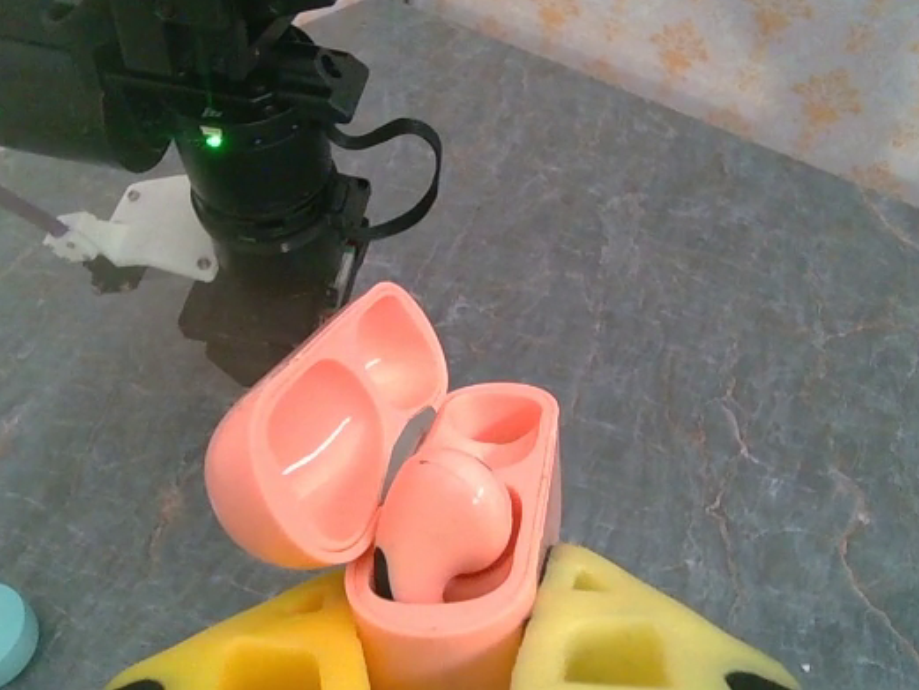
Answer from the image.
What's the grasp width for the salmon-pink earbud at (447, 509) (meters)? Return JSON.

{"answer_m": 0.015}

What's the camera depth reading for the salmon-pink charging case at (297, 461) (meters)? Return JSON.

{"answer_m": 0.078}

